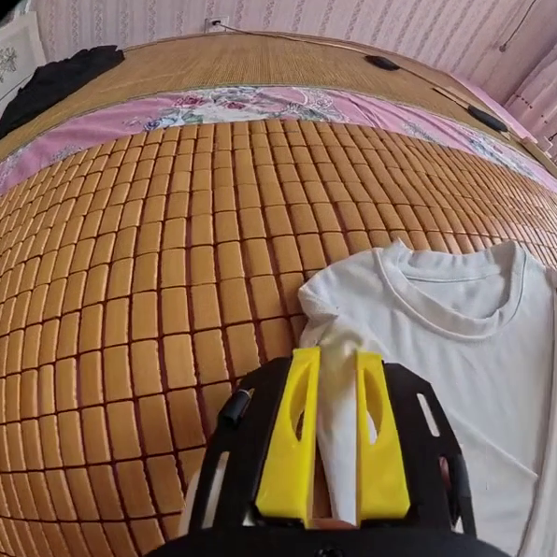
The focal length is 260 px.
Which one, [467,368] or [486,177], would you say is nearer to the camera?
[467,368]

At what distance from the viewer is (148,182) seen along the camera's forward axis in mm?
287

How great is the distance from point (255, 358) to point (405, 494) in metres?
0.144

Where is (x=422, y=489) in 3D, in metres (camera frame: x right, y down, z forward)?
(0.035, 0.053, 0.045)

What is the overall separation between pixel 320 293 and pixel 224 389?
9.8 centimetres

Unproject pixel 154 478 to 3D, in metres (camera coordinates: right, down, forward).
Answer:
(-0.089, 0.119, 0.131)

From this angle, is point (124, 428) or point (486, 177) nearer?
point (124, 428)

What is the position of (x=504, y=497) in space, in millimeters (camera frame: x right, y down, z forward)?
(186, 176, 110)

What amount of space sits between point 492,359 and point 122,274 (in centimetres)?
34.5

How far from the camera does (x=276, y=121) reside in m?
0.379

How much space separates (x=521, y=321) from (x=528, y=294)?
0.166 ft

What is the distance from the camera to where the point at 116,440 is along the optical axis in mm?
143

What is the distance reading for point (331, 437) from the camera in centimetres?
14.6

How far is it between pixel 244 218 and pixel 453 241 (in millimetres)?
232

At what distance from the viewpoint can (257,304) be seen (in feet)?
0.673

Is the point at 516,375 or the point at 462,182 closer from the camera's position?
the point at 516,375

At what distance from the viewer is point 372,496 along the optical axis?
47mm

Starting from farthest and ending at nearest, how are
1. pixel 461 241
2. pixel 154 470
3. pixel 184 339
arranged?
1. pixel 461 241
2. pixel 184 339
3. pixel 154 470

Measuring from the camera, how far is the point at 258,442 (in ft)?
0.227

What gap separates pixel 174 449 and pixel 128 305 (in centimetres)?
11.6

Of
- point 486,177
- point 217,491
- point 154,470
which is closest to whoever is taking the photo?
point 217,491

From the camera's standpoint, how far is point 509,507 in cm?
10.4

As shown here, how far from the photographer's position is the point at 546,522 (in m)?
0.083
